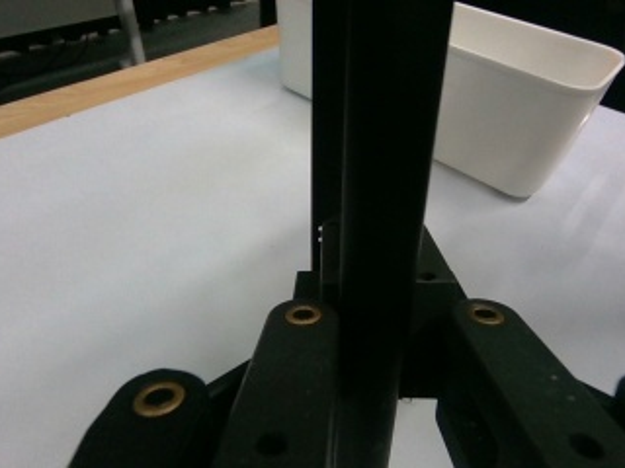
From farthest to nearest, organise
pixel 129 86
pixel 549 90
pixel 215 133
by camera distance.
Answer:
pixel 129 86 → pixel 215 133 → pixel 549 90

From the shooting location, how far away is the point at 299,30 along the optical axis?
366 mm

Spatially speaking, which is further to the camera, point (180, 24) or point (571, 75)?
point (180, 24)

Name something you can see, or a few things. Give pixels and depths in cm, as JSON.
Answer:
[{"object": "case", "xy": [375, 176], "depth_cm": 6.4}]

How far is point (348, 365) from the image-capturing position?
79 millimetres

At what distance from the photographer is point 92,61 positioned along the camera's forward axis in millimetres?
1868

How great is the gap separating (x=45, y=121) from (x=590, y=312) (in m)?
0.47

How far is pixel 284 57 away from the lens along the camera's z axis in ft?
1.30

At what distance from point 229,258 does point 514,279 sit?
178 mm

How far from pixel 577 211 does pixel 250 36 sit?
0.45 meters

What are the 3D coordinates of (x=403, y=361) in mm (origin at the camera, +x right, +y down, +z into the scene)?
(17, 24, 80)

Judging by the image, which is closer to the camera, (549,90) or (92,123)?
(549,90)

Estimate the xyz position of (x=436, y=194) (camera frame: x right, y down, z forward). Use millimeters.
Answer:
(94, -30, 319)

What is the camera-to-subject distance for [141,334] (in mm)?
222

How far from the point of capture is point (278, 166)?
332 mm

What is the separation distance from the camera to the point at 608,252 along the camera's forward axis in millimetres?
282

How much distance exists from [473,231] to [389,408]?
0.763 feet

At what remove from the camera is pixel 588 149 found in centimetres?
37.9
